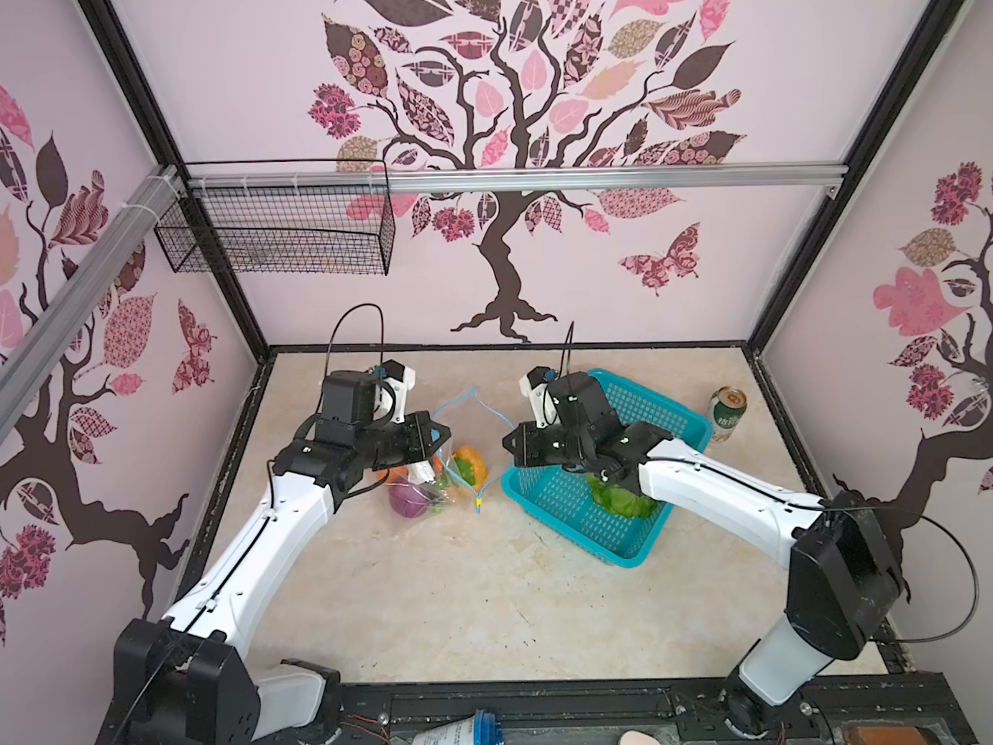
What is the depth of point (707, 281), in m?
1.164
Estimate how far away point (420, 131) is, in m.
0.896
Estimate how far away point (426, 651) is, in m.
0.826
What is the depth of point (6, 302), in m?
0.618
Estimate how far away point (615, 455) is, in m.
0.619
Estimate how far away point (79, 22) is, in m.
0.730
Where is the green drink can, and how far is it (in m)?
(727, 405), 0.986 m
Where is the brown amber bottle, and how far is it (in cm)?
(920, 744), 69.9 cm
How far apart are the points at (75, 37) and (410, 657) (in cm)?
101.8
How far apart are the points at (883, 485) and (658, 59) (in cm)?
77.5
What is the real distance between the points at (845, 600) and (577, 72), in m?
0.802
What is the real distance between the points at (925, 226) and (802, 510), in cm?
60.3
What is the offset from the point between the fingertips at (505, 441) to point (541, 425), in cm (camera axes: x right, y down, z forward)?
5.1, -3.2, -8.4
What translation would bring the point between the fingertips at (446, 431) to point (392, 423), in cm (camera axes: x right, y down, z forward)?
-6.3, -1.9, -10.8
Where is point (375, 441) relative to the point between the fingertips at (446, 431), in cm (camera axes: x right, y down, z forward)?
-8.0, 0.4, -13.5
